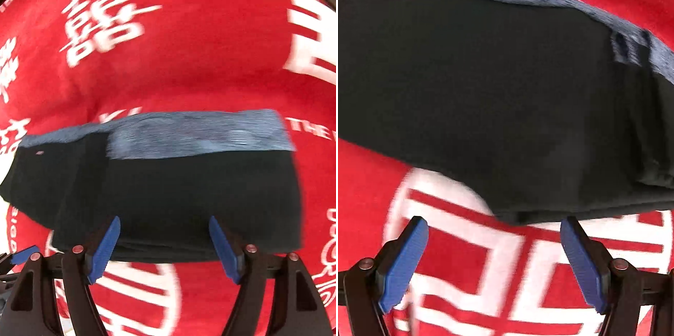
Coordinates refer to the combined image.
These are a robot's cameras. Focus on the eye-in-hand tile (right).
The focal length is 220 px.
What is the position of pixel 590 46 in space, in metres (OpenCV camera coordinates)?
(0.082, -0.114, 0.178)

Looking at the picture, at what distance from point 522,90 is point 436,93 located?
71mm

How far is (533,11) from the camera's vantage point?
17.9 centimetres

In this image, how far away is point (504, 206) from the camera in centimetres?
16.9

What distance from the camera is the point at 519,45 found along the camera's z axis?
177 mm

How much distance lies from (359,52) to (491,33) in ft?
0.46

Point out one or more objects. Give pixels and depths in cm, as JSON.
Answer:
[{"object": "black pants", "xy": [456, 95], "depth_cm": 17.2}]

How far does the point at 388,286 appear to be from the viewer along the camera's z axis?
0.214ft

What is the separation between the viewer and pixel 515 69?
17.5cm

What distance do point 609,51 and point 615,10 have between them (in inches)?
5.64

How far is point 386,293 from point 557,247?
143mm

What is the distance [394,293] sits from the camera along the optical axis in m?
0.07

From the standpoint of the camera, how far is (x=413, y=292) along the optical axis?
15.4 centimetres

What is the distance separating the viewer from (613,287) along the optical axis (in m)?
0.07

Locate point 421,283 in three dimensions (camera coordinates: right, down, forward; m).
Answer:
(-0.068, 0.097, 0.156)
